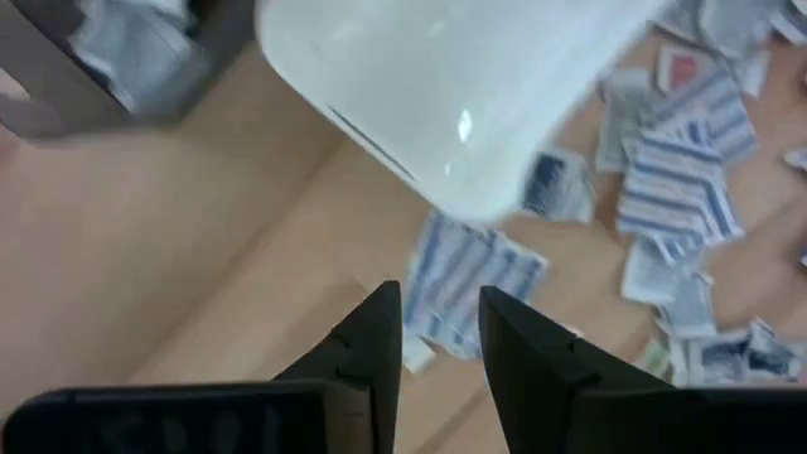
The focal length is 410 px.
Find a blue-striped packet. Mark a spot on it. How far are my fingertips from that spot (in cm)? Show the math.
Where the fingertips would meet: at (445, 302), depth ≈ 11.0 cm
Blue-striped packet: at (469, 259), depth ≈ 27.6 cm
Forward = object depth - fingertip depth = 27.6 - 11.0 = 16.6 cm
Right of the fingertips ≈ 3.2 cm
Down from the fingertips ≈ 0.0 cm
Total distance = √(forward² + right² + down²) = √(16.6² + 3.2² + 0.0²) = 16.9 cm
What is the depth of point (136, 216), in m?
0.26
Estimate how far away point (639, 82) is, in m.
0.25
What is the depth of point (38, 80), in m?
0.21
